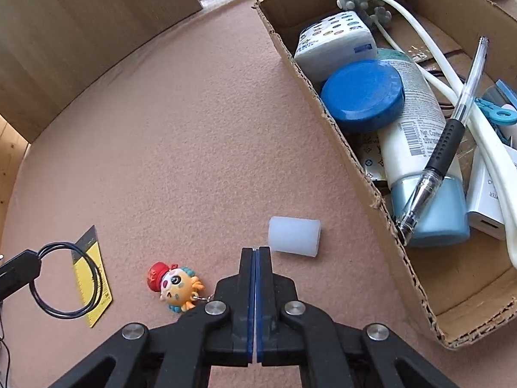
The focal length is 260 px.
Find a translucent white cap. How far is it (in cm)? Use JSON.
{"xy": [297, 236], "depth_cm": 14.9}
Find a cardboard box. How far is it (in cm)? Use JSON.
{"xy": [459, 292], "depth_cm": 10.5}
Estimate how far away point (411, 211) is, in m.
0.097
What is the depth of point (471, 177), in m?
0.112
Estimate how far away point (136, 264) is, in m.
0.202
